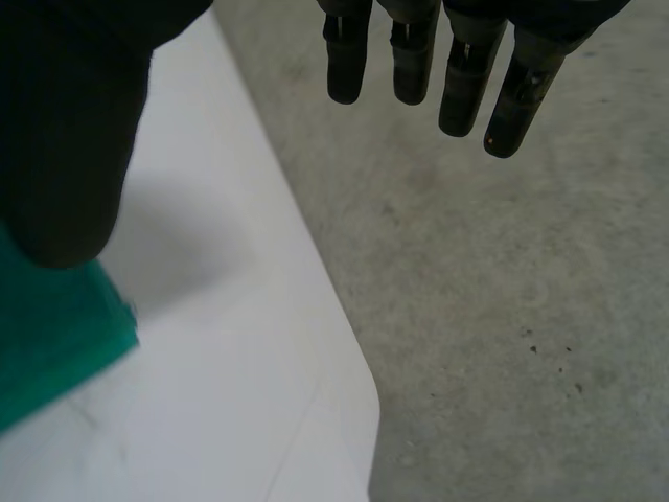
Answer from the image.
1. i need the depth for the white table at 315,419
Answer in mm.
353 mm.
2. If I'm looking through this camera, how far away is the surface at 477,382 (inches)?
21.2 in.
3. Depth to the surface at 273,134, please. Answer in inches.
20.7 in.
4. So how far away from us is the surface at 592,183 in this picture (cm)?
46.0 cm.
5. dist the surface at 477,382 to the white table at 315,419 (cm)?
27.8 cm.
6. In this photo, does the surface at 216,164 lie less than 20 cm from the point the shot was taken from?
No.
